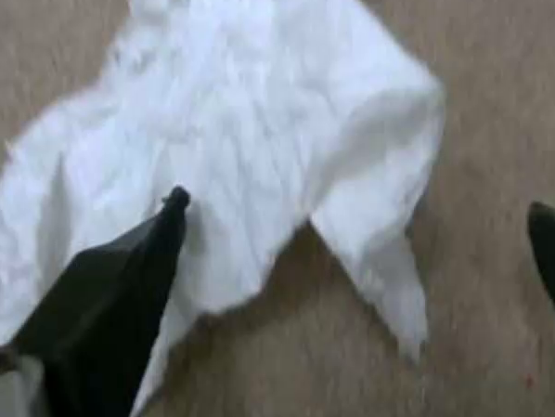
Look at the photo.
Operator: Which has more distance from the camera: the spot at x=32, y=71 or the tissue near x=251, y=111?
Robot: The spot at x=32, y=71.
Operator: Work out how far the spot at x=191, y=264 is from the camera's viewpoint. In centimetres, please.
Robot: It's 13.6 centimetres away.
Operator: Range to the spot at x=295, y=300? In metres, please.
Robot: Close to 0.146 metres.
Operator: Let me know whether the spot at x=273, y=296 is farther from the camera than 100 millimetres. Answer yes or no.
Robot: yes
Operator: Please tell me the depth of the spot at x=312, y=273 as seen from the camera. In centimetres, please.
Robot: Roughly 14.9 centimetres.
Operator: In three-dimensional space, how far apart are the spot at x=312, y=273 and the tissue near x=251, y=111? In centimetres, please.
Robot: My estimate is 4.3 centimetres.
